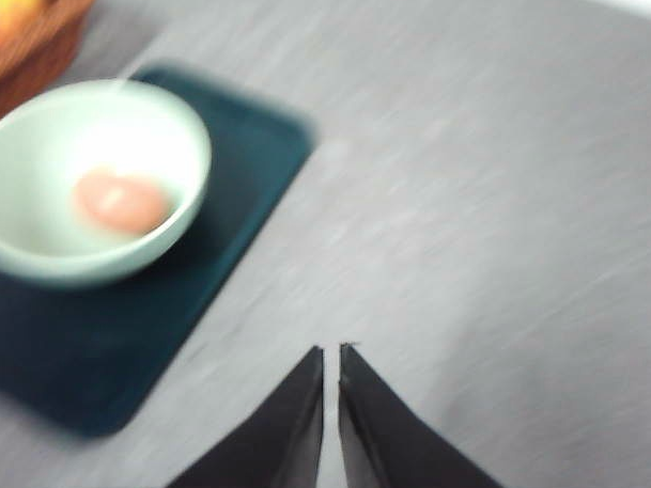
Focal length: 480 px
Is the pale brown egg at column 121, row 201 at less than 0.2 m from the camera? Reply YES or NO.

NO

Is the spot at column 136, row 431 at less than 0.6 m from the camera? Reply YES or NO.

YES

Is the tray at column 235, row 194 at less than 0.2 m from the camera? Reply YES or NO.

NO

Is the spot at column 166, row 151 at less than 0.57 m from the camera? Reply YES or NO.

YES

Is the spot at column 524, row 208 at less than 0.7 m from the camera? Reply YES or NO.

YES

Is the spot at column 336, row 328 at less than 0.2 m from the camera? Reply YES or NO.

NO

